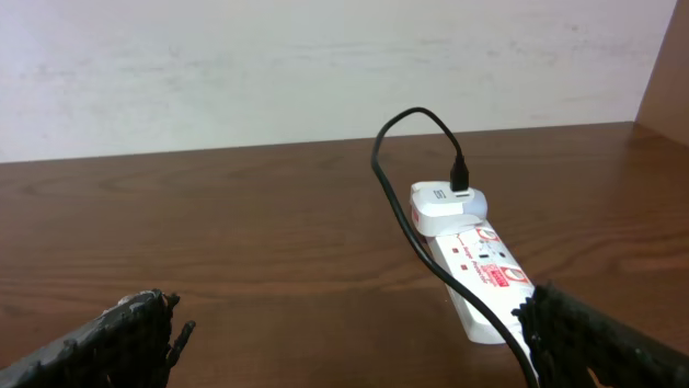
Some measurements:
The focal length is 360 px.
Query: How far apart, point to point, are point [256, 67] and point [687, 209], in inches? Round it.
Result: ~23 inches
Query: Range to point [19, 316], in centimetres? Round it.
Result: Roughly 31 centimetres.
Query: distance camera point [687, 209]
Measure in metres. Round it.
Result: It's 0.40 metres away.
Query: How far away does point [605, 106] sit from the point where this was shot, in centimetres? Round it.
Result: Around 63 centimetres.
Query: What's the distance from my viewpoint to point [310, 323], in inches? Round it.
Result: About 11 inches from the camera.
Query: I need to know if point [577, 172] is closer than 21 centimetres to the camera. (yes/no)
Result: no
